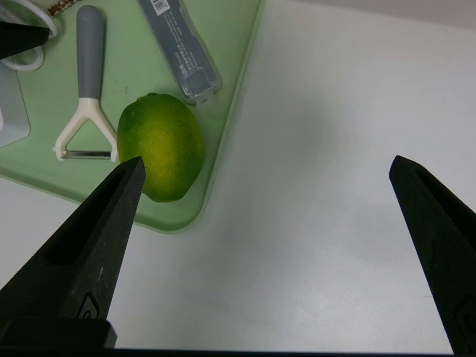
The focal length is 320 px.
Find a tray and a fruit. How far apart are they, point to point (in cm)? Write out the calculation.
Tray: pixel (23, 161), depth ≈ 32.1 cm
Fruit: pixel (157, 129), depth ≈ 22.9 cm
Difference across the image ≈ 16.0 cm
Depth difference = 32.1 − 22.9 = 9.2 cm
Total distance = √(difference across the image² + depth difference²) = √(16.0² + 9.2²) = 18.5 cm
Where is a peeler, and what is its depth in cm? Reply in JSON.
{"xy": [89, 15], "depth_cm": 28.8}
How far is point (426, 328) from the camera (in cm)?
24.8
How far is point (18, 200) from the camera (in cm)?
32.2
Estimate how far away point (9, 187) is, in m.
0.325
